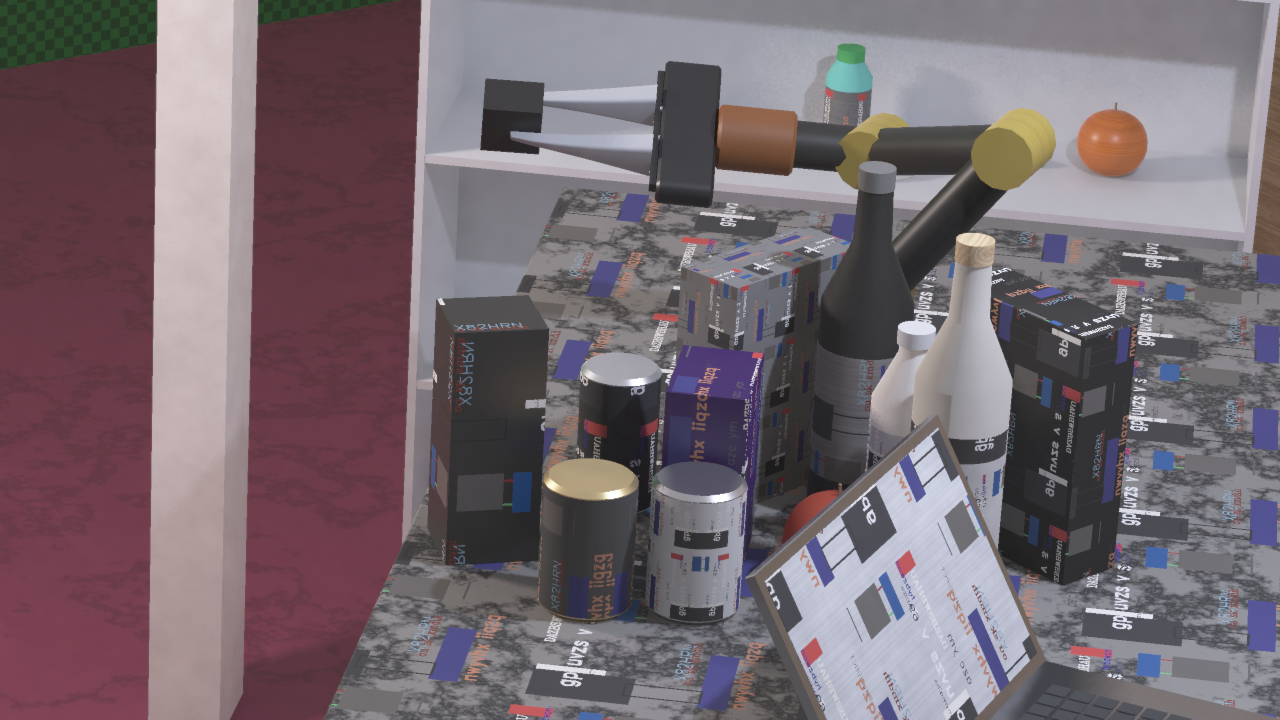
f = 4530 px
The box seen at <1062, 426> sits 3.58 m from the camera.
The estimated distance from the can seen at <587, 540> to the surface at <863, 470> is 0.30 m.
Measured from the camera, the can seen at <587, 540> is 3.48 m away.
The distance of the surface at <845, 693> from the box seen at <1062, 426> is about 0.46 m.
